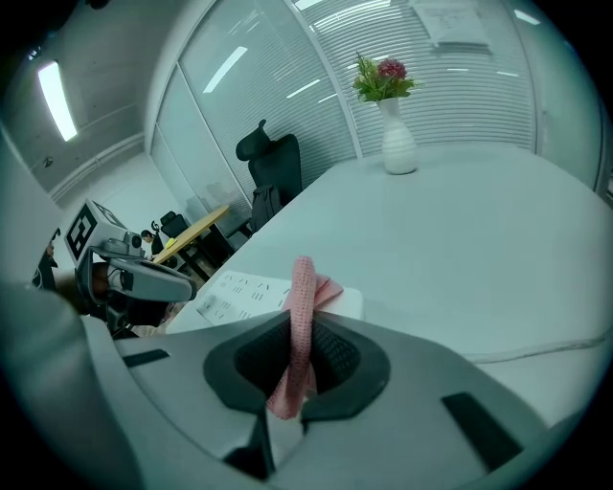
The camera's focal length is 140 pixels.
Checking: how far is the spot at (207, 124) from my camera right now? approximately 1004mm
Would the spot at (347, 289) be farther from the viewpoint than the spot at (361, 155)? no
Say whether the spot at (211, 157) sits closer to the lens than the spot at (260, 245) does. no
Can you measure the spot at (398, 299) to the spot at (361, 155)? approximately 846mm
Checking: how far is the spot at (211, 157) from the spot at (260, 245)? approximately 1565mm
